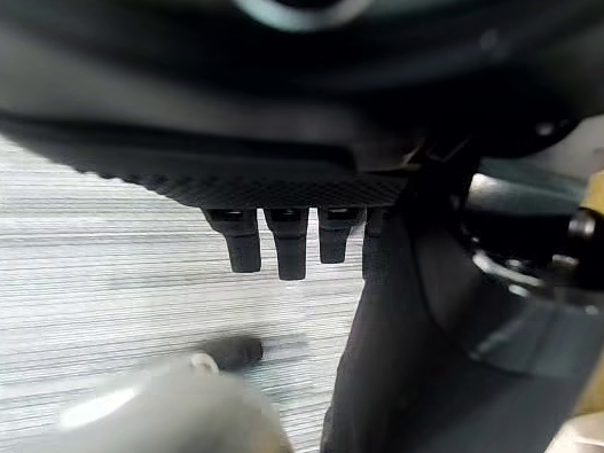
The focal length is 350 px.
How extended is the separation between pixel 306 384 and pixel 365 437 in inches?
21.30

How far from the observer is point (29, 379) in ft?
1.740

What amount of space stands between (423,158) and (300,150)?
0.023 meters

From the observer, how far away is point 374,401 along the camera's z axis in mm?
69

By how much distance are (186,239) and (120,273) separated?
0.356 ft

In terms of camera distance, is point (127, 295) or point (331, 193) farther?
point (127, 295)

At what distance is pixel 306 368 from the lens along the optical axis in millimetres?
574

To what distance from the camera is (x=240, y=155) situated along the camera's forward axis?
0.065 metres

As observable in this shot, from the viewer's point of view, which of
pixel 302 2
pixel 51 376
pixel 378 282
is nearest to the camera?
pixel 302 2

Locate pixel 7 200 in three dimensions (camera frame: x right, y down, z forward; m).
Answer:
(-0.447, -0.039, 0.576)

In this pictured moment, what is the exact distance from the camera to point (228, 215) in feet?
0.401

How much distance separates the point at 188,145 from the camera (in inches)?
2.48

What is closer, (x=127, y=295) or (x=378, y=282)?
(x=378, y=282)

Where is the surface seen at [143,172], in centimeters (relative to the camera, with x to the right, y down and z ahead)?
(-3.1, -1.0, 7.2)

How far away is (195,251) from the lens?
0.593 meters

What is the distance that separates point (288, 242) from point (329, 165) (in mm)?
102

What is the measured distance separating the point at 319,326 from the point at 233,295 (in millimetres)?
155

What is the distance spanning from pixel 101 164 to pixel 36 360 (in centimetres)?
62.1

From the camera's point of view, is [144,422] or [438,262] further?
[144,422]

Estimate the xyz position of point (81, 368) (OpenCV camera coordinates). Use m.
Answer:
(-0.325, 0.212, 0.540)

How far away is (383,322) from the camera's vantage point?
6.9 cm

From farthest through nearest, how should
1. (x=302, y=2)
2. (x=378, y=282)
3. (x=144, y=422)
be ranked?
(x=144, y=422) > (x=378, y=282) > (x=302, y=2)

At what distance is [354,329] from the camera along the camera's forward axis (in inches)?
3.27
